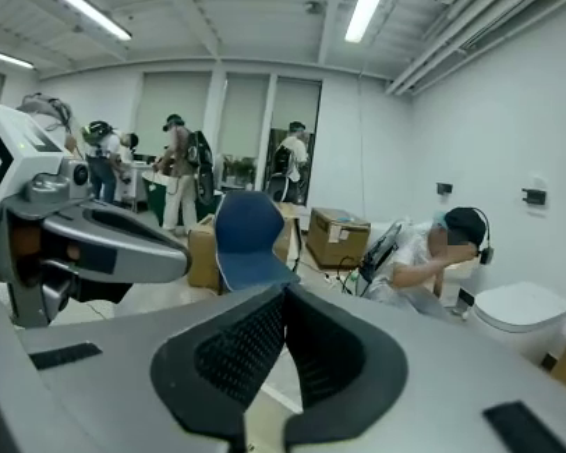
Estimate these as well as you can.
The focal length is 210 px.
1. Which one is deeper in the image, the spot at <174, 289> or the spot at <388, 195>? Tell me briefly.
The spot at <388, 195>, I'd say.
2. Depth to the blue chair @ <251, 230>, please. Tell me briefly.
1.37 m, roughly.
3. Is the spot at <162, 151> less than 7 m away from where the picture was taken? (Y/N)
Y.
4. Find the depth of the spot at <411, 25>. Tell me briefly.
Roughly 1.57 m.
5. What's the range from the camera to the spot at <264, 218>? Answer in a sentence.
Its depth is about 1.39 m.
